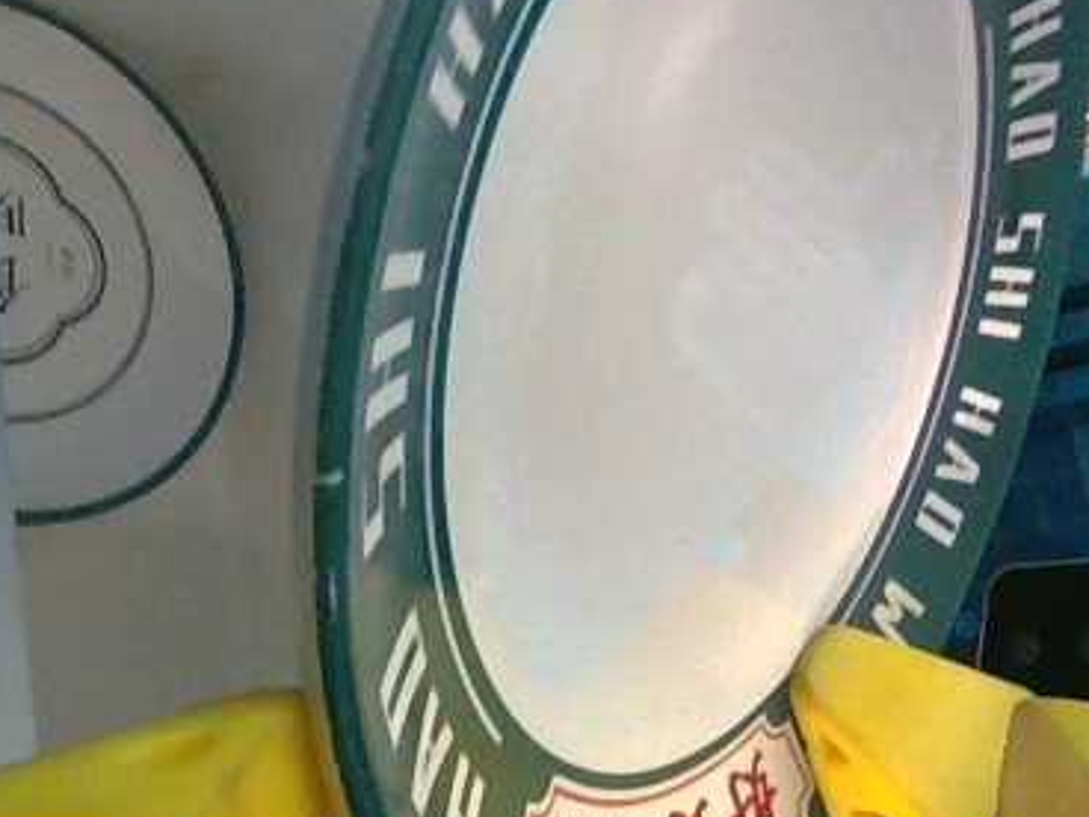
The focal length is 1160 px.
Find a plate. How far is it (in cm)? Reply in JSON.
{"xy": [105, 217], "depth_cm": 42.1}
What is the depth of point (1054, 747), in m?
0.081
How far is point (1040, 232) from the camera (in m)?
0.214
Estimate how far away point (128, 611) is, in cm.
40.4
